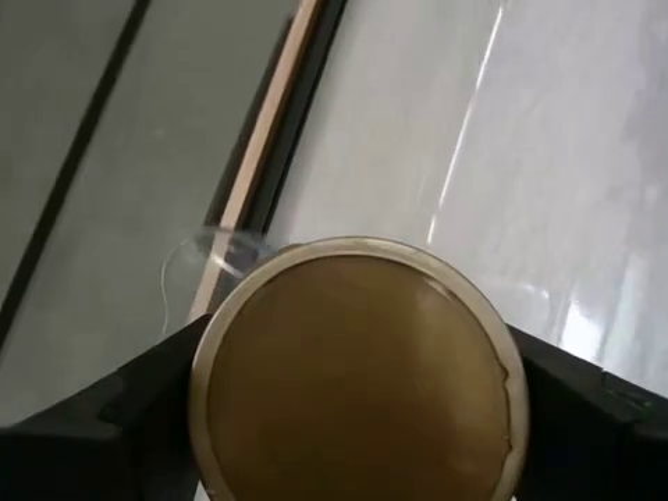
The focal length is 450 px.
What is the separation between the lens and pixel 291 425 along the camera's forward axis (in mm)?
78

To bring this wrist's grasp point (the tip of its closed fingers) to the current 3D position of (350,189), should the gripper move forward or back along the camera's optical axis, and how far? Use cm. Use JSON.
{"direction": "forward", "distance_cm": 23.6}

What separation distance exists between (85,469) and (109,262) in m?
1.470

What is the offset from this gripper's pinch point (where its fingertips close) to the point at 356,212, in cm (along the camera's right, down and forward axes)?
(1.4, -4.9, 23.0)

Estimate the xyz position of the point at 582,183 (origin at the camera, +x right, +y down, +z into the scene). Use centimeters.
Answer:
(16.7, -4.5, 31.4)

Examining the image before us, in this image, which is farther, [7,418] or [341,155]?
[7,418]

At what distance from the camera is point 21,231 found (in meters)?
1.454

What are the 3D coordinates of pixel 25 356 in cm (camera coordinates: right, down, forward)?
(-96.9, 33.5, 134.2)

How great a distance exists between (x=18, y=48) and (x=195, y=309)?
1899mm

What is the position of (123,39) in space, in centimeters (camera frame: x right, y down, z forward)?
(-72.6, -72.6, 150.4)

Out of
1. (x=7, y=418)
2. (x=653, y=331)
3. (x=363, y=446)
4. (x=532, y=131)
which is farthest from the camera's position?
(x=7, y=418)

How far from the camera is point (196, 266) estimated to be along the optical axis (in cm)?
35.6

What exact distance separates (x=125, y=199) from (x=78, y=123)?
37.9cm

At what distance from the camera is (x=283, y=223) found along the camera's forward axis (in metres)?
0.350

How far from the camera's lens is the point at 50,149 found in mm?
1505

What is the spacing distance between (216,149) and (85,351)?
28.64 inches

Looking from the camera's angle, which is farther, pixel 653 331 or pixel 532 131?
pixel 532 131

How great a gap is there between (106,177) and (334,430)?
5.122 ft

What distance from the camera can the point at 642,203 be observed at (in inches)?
11.96

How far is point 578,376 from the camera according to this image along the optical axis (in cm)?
7.5

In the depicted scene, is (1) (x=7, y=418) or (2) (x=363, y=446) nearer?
(2) (x=363, y=446)

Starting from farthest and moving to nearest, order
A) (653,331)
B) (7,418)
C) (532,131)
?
(7,418) → (532,131) → (653,331)

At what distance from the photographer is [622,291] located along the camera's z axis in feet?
0.963

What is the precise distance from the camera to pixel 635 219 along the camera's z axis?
0.991ft

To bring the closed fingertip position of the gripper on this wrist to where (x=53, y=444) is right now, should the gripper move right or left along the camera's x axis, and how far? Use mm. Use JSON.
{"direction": "left", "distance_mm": 31}

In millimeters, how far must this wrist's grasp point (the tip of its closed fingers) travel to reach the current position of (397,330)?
33

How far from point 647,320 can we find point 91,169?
1561 mm
